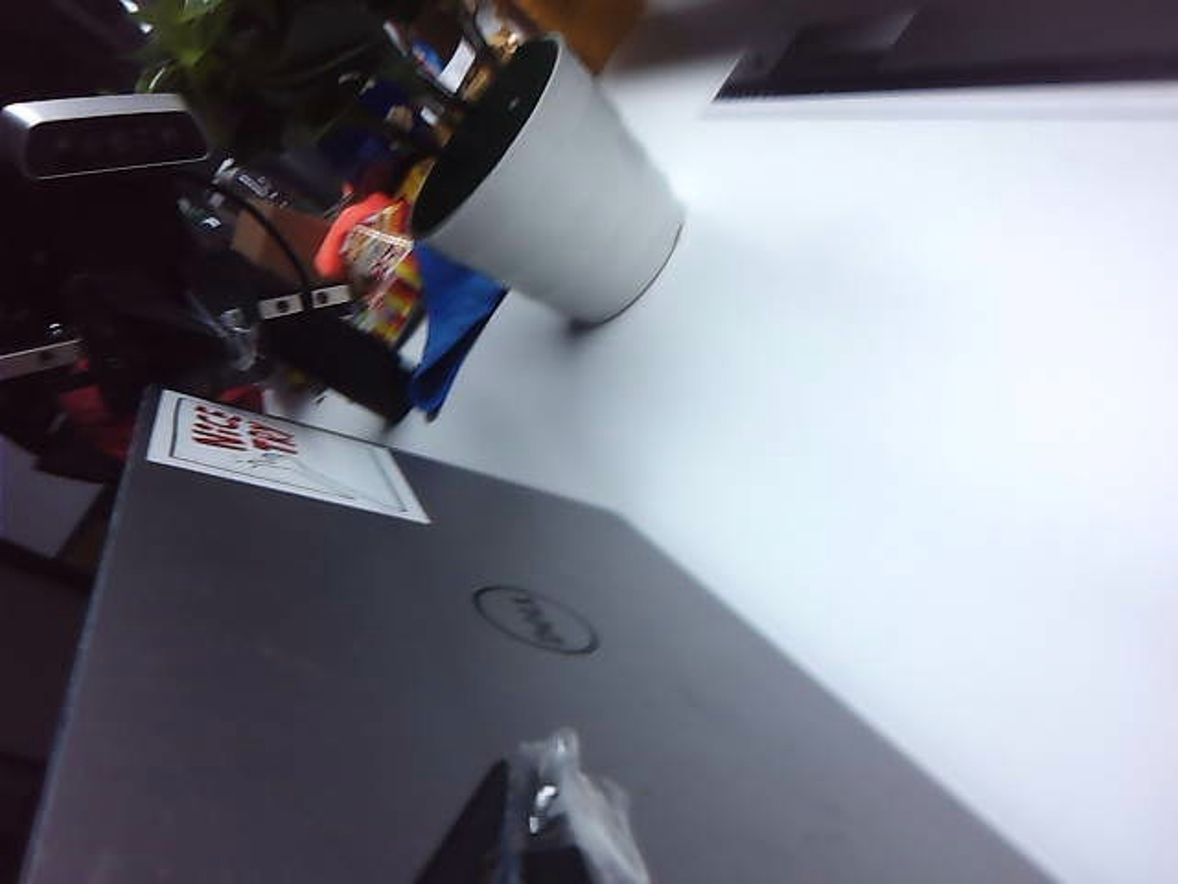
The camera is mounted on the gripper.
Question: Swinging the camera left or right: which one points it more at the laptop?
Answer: left

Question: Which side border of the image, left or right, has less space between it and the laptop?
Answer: left

